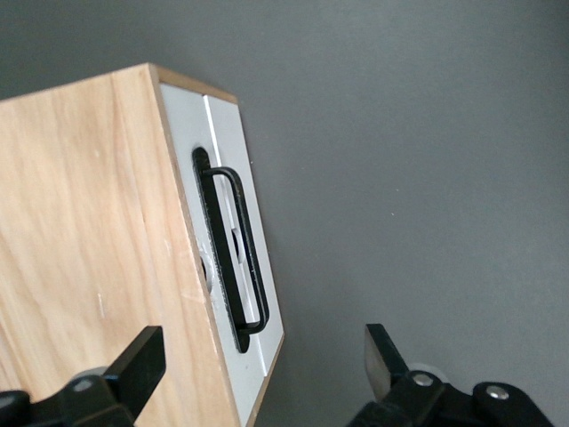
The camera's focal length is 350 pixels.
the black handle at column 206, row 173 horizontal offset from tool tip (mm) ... 62 to the left
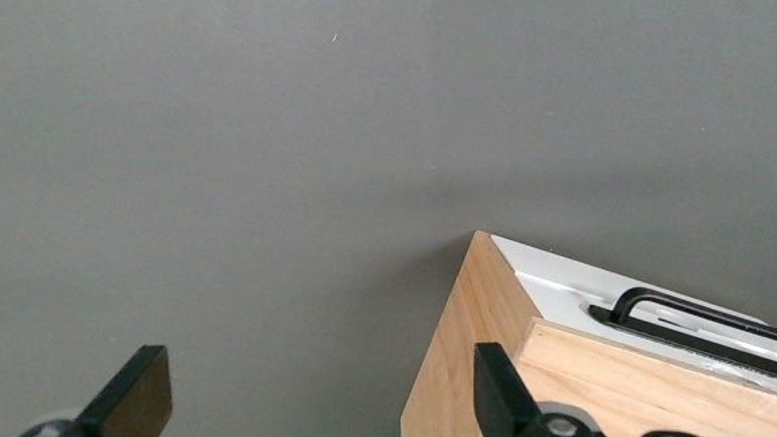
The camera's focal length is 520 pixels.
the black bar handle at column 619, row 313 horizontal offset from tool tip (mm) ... 221 to the right
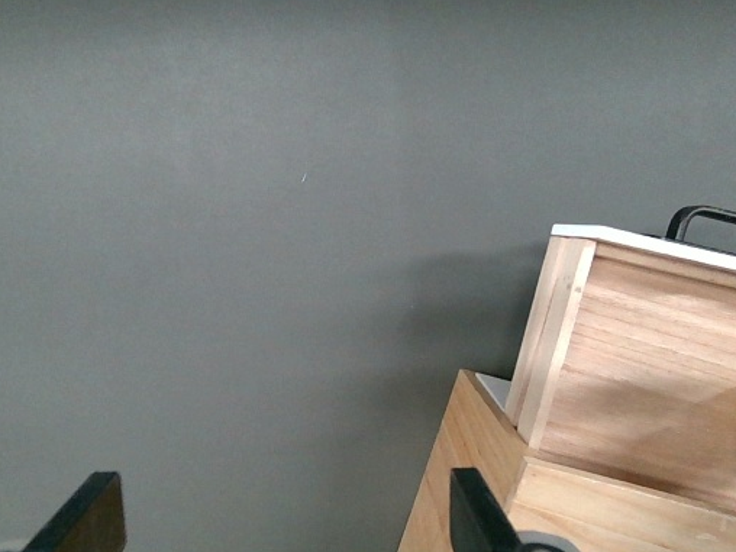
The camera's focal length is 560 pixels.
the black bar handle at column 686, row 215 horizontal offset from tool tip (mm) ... 278 to the right
